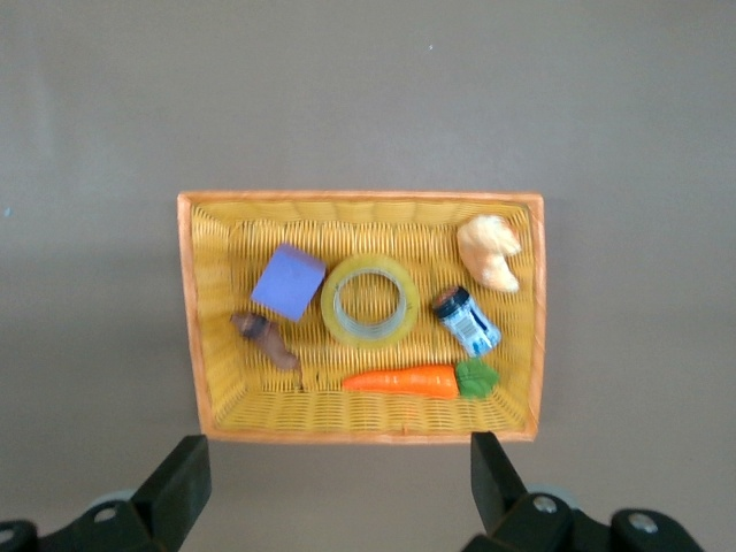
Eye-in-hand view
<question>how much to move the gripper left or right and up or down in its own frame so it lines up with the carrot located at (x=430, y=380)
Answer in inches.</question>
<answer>3.4 right, 4.2 down</answer>
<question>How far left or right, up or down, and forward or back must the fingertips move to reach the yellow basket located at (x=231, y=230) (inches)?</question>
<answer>5.9 left, 2.9 up, 14.8 forward</answer>
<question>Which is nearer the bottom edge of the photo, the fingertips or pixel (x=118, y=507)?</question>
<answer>pixel (x=118, y=507)</answer>
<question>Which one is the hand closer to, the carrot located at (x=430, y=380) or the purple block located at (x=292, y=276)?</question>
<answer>purple block</answer>
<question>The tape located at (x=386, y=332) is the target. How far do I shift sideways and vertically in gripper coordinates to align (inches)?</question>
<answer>1.3 right, 1.9 down</answer>
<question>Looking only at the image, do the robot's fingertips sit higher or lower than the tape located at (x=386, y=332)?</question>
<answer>lower</answer>
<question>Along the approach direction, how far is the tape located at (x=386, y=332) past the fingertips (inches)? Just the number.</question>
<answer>14.3</answer>
